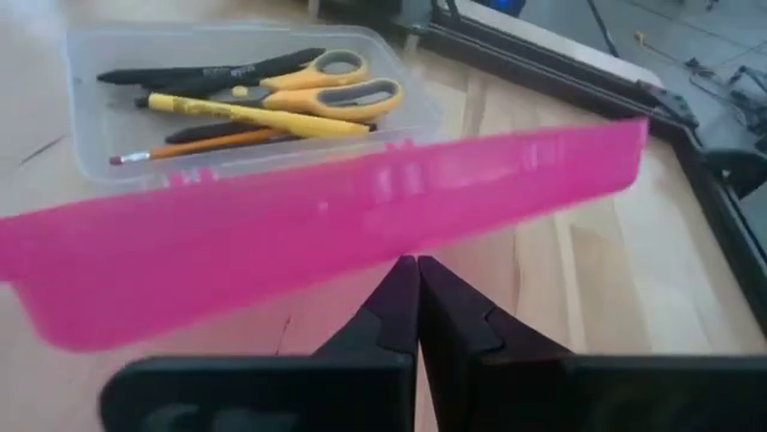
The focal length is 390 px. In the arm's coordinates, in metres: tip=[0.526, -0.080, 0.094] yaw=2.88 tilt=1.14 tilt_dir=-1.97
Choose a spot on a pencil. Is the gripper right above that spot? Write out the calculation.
Pencil: at (150, 156)
Spot straight below the gripper: (346, 396)
Offset right in the image ≈ -0.127 m
Offset up in the image ≈ 0.119 m
Image right, in the arm's axes = (cos(yaw), sin(yaw)) = (cos(2.88), sin(2.88)) = (-0.966, 0.259)
Image up, in the arm's axes = (-sin(yaw), cos(yaw)) = (-0.259, -0.966)
Move = offset right × image right + offset up × image up = -0.127 × (-0.966, 0.259) + 0.119 × (-0.259, -0.966) = (0.092, -0.148) m
New position = tip + move = (0.526, -0.080) + (0.092, -0.148) = (0.618, -0.228) m
Distance to move = √(0.092² + (-0.148)²) = 0.174 m
Lined up (within 0.02 m)? 0.174 ≥ 0.02, so no
